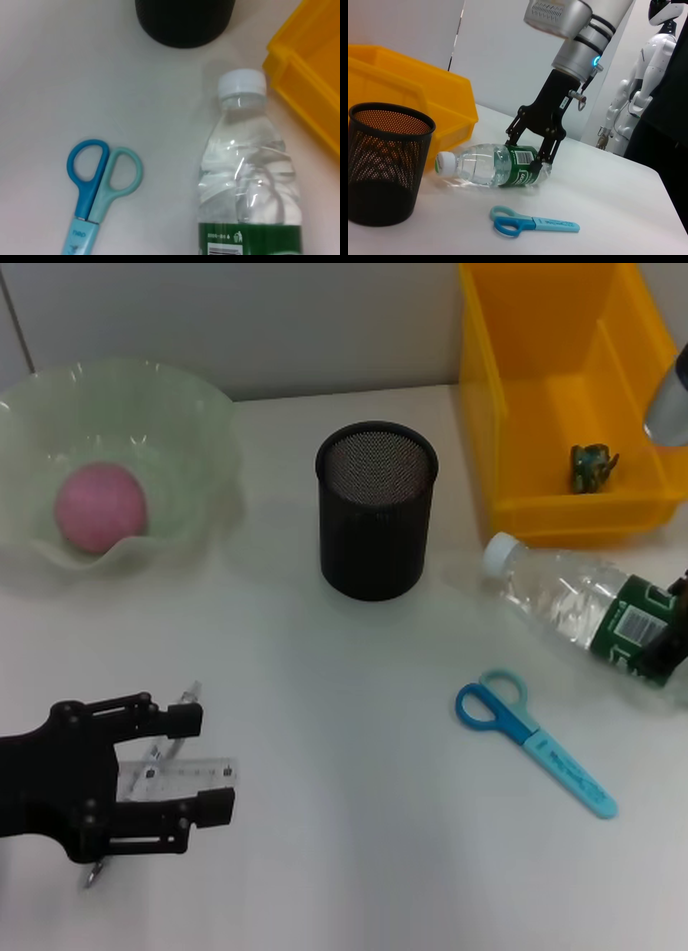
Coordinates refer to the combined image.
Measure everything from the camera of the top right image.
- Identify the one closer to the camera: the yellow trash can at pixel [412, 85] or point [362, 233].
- Point [362, 233].
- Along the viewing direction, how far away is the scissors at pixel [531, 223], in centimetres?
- About 39.9 centimetres.
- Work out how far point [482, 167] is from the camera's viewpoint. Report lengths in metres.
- About 0.435 metres.
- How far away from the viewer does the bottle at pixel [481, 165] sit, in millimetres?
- About 435 millimetres.
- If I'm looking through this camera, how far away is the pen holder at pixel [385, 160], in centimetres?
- About 30.6 centimetres.
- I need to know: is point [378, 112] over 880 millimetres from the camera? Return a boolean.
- False
